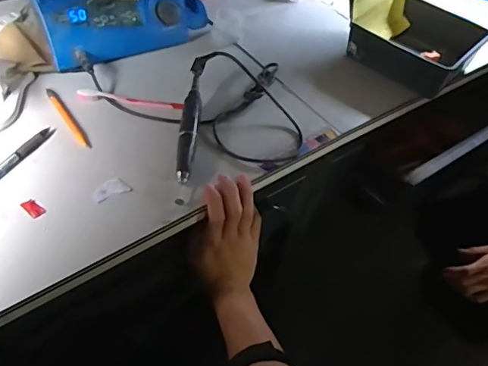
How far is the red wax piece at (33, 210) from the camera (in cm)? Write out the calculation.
Edges: (25, 201), (40, 216)
Real size ≈ 2.5 cm
Size in pixels = √((40 − 25)² + (216 − 201)²) = 21 px
Focal length ≈ 450 px
Depth = focal length × real size / size in pixels = 450 × 2.5 / 21 = 53.6 cm
